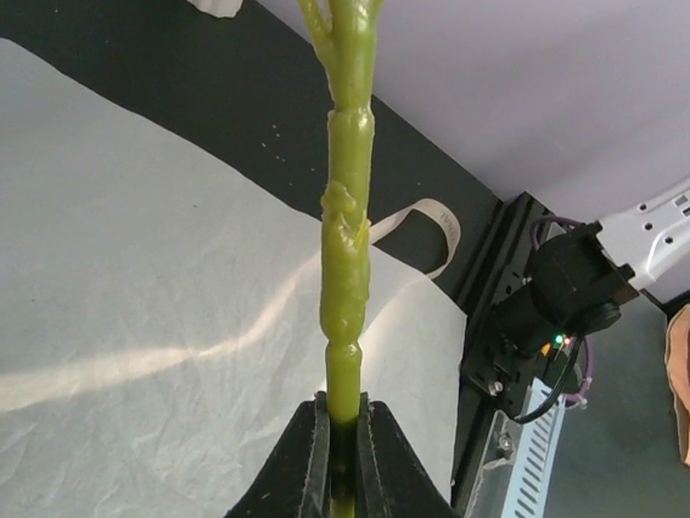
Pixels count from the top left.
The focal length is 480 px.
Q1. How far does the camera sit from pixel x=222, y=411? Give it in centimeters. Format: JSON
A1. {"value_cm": 32.7}

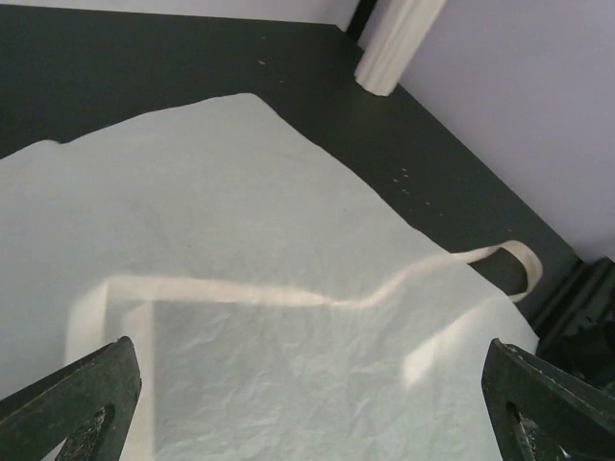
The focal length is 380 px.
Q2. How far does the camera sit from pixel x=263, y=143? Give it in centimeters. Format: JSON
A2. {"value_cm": 50.8}

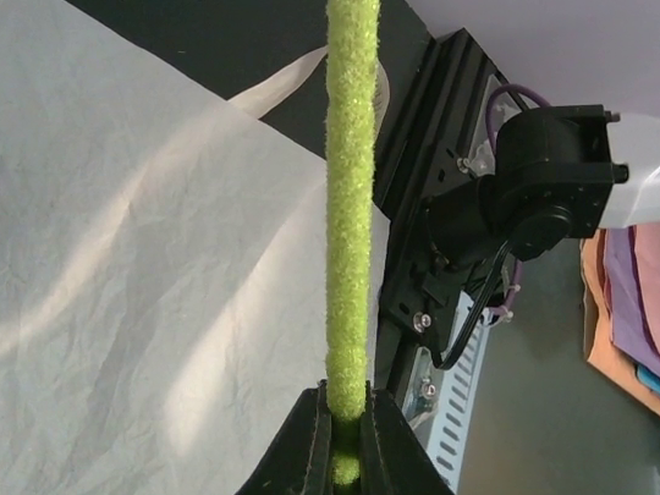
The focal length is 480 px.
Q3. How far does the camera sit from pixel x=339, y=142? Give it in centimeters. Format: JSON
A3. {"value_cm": 6.4}

